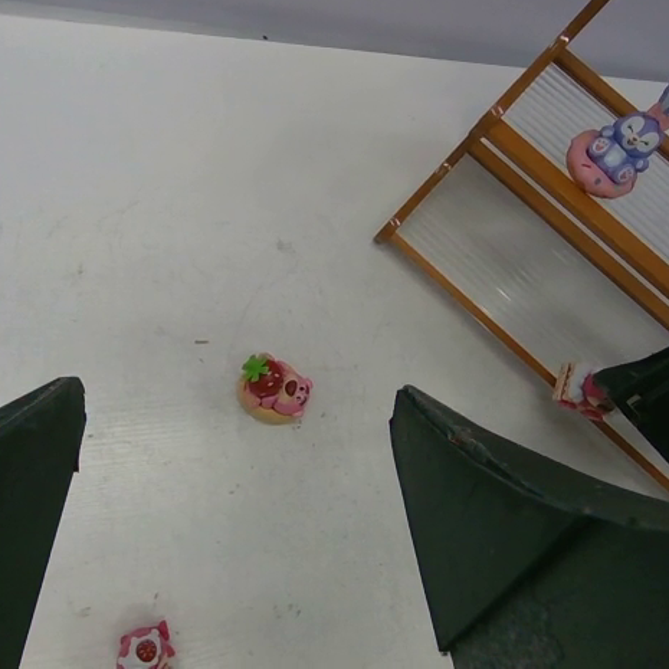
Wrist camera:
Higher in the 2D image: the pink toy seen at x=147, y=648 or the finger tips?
The finger tips

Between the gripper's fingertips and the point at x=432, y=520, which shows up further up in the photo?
The gripper's fingertips

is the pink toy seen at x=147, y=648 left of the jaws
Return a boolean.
True

